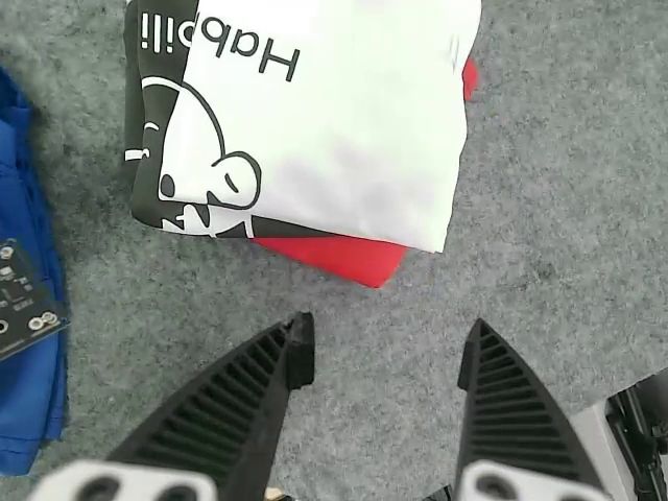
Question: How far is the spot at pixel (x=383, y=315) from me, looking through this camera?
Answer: Looks like 11.6 in.

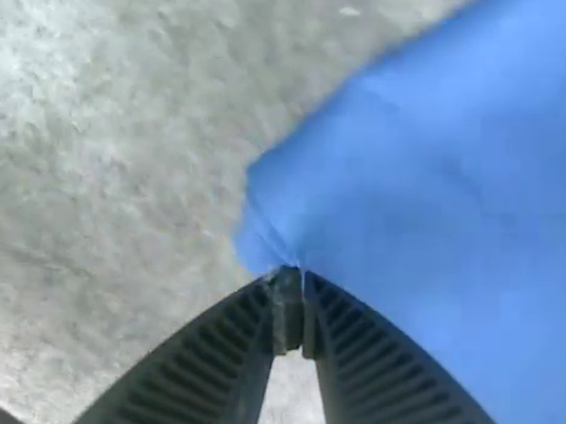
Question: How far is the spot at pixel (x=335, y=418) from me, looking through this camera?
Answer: Looks like 3.7 in.

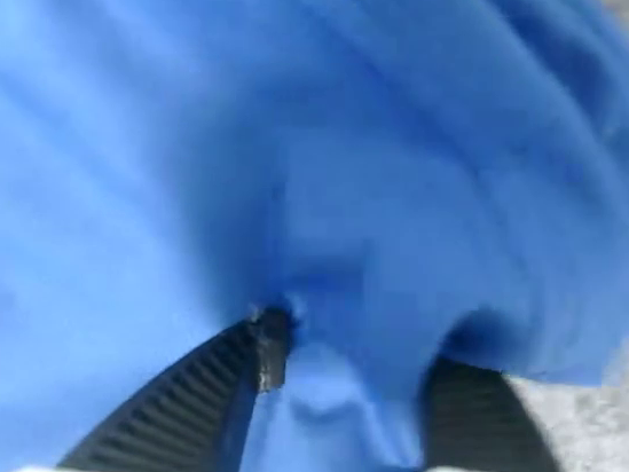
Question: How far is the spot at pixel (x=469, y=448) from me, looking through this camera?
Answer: Looks like 3.4 in.

